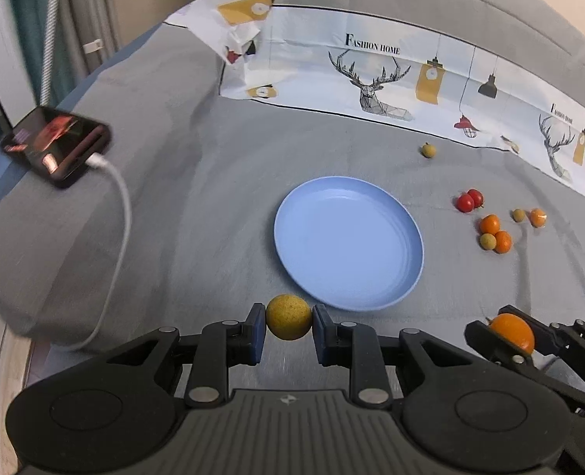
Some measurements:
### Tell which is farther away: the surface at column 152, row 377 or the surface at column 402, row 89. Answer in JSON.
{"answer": "surface at column 402, row 89"}

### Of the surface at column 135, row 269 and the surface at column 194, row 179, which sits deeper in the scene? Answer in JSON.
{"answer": "surface at column 194, row 179"}

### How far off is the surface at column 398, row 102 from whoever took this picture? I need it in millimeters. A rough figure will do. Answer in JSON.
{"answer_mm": 572}

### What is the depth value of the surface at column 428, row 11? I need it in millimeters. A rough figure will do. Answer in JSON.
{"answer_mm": 431}

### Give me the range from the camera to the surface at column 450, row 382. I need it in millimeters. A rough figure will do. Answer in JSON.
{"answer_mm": 59}

